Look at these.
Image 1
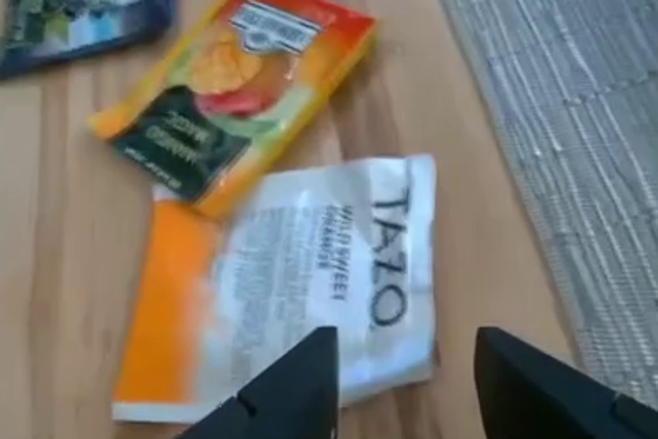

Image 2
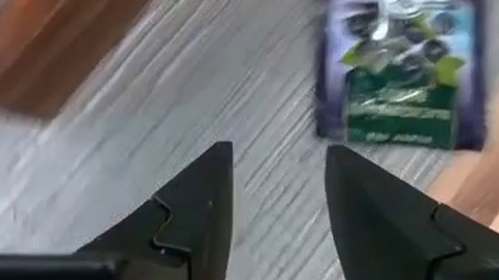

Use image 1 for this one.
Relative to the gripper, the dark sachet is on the left.
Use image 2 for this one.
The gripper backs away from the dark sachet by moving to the left.
